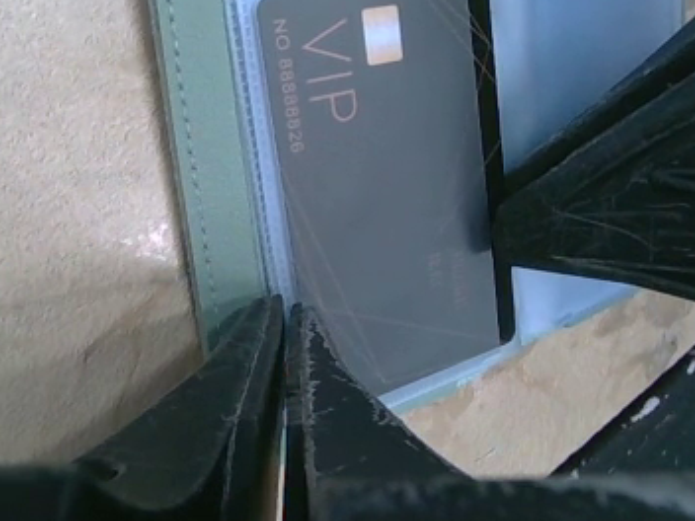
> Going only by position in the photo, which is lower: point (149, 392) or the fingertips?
point (149, 392)
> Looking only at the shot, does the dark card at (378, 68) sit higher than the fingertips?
yes
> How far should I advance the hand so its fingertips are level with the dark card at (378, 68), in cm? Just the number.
3.9
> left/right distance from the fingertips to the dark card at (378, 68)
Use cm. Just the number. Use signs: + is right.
1.9
